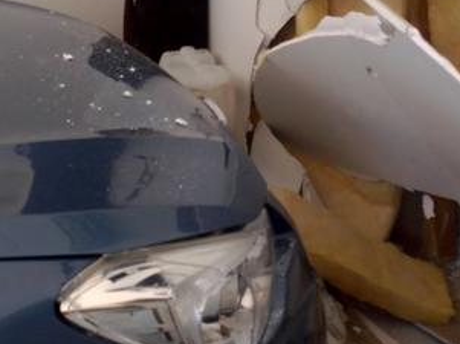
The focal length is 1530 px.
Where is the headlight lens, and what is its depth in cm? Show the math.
Location: (181, 298)
Edge pixels: (61, 311), (269, 289)
Apparent size = sqrt((269 - 61)**2 + (311 - 289)**2) = 209 px
Real size ~ 25.6 cm
Distance = focal length * real size / apparent size = 1530 * 25.6 / 209 = 187.4 cm
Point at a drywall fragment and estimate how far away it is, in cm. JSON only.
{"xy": [422, 129], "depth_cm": 249.1}
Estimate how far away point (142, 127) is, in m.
2.00
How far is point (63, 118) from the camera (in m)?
1.96
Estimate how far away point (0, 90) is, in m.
2.00
